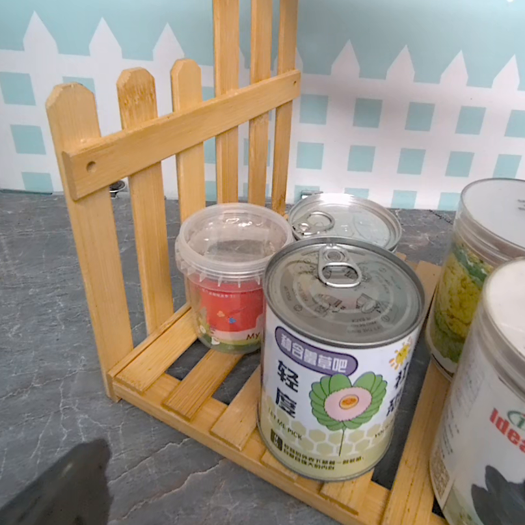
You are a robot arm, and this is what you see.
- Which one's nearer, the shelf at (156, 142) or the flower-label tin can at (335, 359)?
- the flower-label tin can
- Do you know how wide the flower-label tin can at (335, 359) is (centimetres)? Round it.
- 6 cm
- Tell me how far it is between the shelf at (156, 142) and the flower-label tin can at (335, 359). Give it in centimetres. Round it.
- 14 cm
